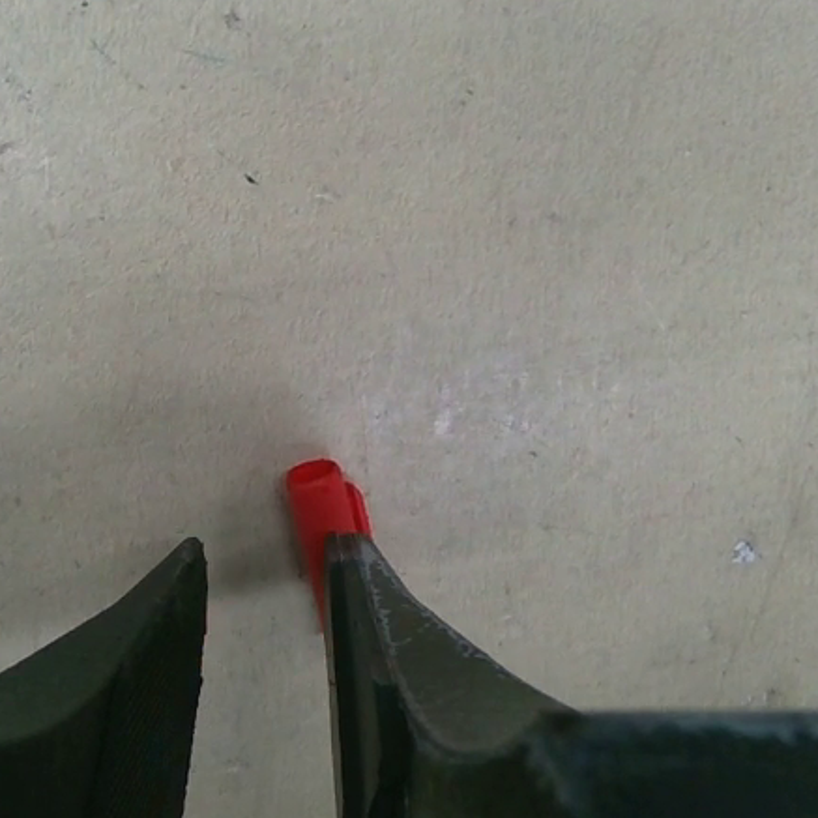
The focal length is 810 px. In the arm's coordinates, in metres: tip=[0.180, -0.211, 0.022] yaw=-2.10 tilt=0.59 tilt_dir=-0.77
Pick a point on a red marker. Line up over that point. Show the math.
Red marker: pixel (328, 510)
Where the gripper would land: (270, 517)
Gap right in the image ≈ 0.010 m
Gap up in the image ≈ 0.005 m
Image right, in the arm's axes = (cos(yaw), sin(yaw)) = (cos(-2.10), sin(-2.10)) = (-0.505, -0.863)
Image up, in the arm's axes = (-sin(yaw), cos(yaw)) = (0.863, -0.505)
Move = gap right × image right + gap up × image up = 0.010 × (-0.505, -0.863) + 0.005 × (0.863, -0.505) = (-0.001, -0.011) m
Target = tip + move = (0.180, -0.211) + (-0.001, -0.011) = (0.179, -0.222) m
Distance to move = √((-0.001)² + (-0.011)²) = 0.011 m
Lined up already (within 0.02 m)? 0.011 < 0.02, so yes
